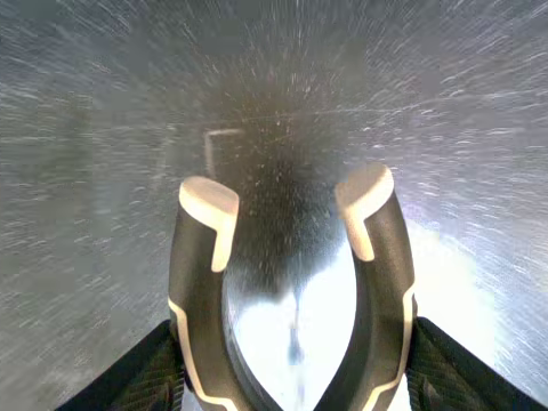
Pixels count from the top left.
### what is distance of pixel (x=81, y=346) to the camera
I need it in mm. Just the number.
180

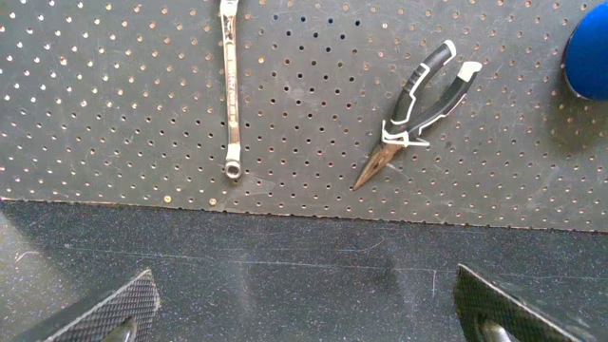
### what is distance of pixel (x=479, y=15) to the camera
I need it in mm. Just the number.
284

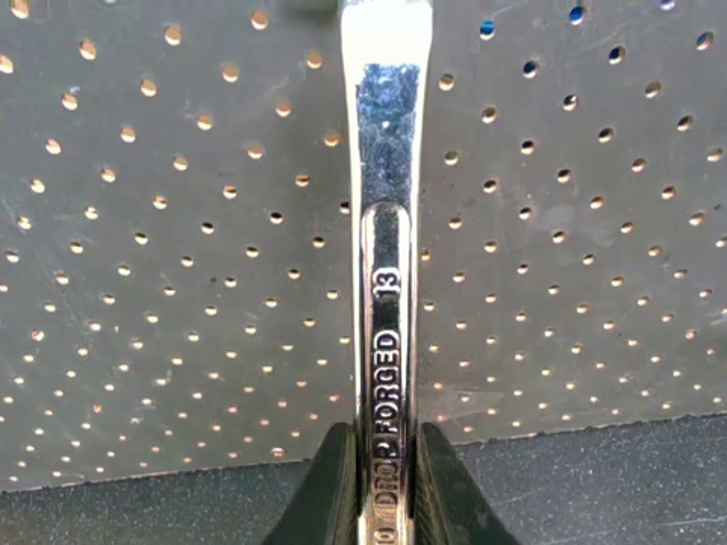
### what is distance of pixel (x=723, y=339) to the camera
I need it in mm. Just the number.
221

